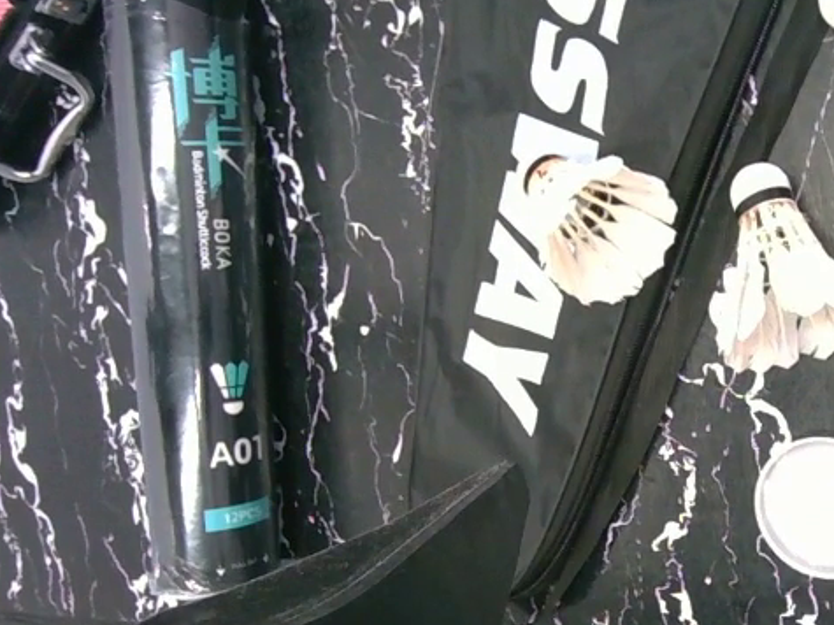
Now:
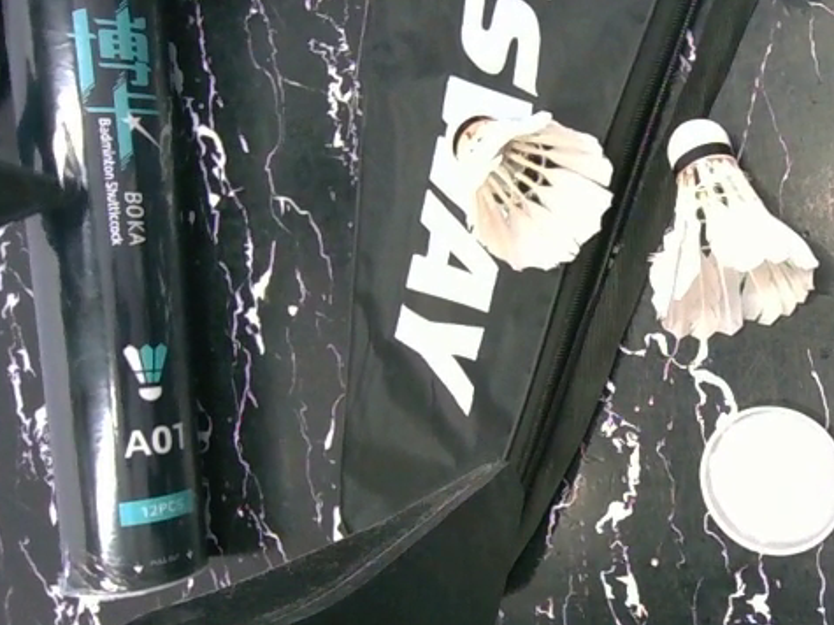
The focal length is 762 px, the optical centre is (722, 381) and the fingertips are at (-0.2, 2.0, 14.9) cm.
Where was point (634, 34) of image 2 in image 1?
[699, 78]
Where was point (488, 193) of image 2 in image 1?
[557, 231]
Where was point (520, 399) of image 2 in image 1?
[582, 422]
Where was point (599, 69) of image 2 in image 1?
[664, 110]
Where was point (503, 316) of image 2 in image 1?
[567, 343]
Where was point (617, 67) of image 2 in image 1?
[682, 109]
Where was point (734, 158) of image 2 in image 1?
[794, 201]
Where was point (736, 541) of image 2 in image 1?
[788, 563]
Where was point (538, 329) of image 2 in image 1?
[601, 356]
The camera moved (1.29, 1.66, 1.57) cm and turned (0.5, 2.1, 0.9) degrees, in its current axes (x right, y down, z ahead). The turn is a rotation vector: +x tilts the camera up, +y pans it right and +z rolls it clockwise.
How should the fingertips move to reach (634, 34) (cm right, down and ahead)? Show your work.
In image 1: (699, 78)
Lens distortion: small
Corrected for the turn = (699, 78) rotated by (-0.5, -2.1, -0.9) degrees = (666, 86)
Shift in y = 86 − 34 = 52 px
Pixels from centre = 86 − 381 = -295 px
Depth = (focal length × move down − pixels from centre × move ahead) ÷ shift = (762 × 1.66 − (-295) × 1.57) ÷ 52 = (1264.92 − (-463.15)) ÷ 52 = 1728.07 ÷ 52 = 33.2 cm
Right of the camera = (x − centre x) × depth ÷ focal length = (634 − 722) × 33.2 ÷ 762 = -3.8 cm
Down from the camera = (y − centre y) × depth ÷ focal length = (34 − 381) × 33.2 ÷ 762 = -15.1 cm
From the fingertips = (right, down, depth) − fingertips = (-3.8, -15.1, 33.2) − (-0.2, 2.0, 14.9) = (-3.6, -17.1, 18.3) cm
Would closing now pinch that exact spot? no
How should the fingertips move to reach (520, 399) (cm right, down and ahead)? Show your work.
In image 1: (582, 422)
Lens distortion: small
Corrected for the turn = (582, 422) rotated by (-0.5, -2.1, -0.9) degrees = (554, 431)
Shift in x = 554 − 520 = 34 px
Pixels from centre = 554 − 722 = -168 px
Depth = (focal length × move right − pixels from centre × move ahead) ÷ shift = (762 × 1.29 − (-168) × 1.57) ÷ 34 = (982.98 − (-263.76)) ÷ 34 = 1246.74 ÷ 34 = 36.7 cm
Right of the camera = (x − centre x) × depth ÷ focal length = (520 − 722) × 36.7 ÷ 762 = -9.7 cm
Down from the camera = (y − centre y) × depth ÷ focal length = (399 − 381) × 36.7 ÷ 762 = 0.9 cm
From the fingertips = (right, down, depth) − fingertips = (-9.7, 0.9, 36.7) − (-0.2, 2.0, 14.9) = (-9.5, -1.1, 21.8) cm
Would closing now pinch that exact spot? no
